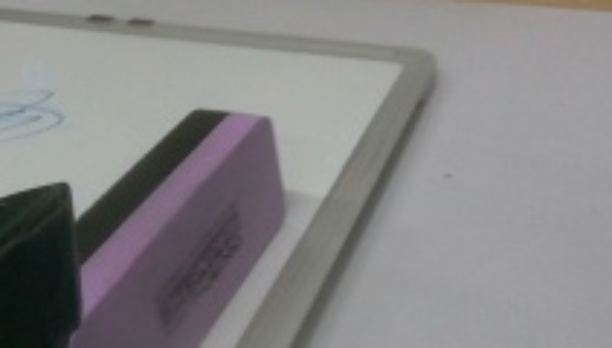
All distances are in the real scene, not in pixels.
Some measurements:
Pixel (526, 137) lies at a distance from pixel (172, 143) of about 17 centimeters.
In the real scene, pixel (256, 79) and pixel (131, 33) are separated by 11 centimeters, point to point.
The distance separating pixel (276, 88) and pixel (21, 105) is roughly 14 centimeters.
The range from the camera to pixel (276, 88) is 34 centimeters.
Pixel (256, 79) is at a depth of 35 centimeters.
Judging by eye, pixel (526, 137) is 30 centimeters from the camera.
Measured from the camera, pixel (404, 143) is 30 centimeters away.
